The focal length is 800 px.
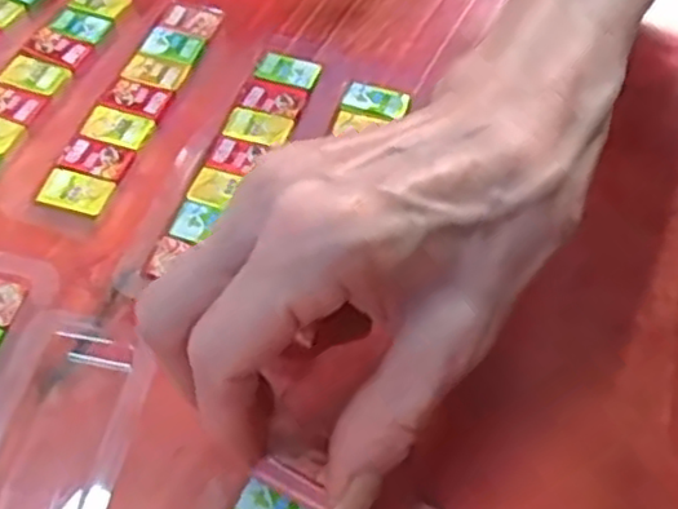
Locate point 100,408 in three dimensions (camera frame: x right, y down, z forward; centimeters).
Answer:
(-7.5, 4.8, 24.9)

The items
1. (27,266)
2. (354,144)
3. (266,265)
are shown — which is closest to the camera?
(266,265)

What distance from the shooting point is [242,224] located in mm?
190

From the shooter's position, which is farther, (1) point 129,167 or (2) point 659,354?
(1) point 129,167

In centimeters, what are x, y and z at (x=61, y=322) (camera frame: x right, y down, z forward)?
(-9.2, 2.3, 26.3)

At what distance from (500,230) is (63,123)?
194 millimetres

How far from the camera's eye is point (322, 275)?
0.176 meters

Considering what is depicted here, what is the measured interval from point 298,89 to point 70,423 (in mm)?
157

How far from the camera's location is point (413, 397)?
19.8cm

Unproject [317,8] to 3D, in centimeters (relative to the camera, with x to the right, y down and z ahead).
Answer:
(-1.0, -11.3, 36.7)

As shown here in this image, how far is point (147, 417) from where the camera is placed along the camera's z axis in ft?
0.806

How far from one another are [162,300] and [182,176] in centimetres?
10.8

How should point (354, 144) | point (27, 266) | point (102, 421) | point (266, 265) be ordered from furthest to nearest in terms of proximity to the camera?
point (27, 266) > point (102, 421) > point (354, 144) > point (266, 265)

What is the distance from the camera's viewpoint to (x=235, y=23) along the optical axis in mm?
350

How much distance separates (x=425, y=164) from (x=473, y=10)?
0.652 ft

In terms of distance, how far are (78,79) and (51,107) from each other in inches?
0.72

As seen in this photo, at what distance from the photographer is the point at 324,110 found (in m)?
0.320

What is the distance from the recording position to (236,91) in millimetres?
328

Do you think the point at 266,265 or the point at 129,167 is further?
the point at 129,167

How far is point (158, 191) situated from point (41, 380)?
0.262ft

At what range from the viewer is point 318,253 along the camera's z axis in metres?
0.174

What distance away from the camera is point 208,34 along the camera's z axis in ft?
1.130

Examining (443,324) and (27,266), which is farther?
(27,266)
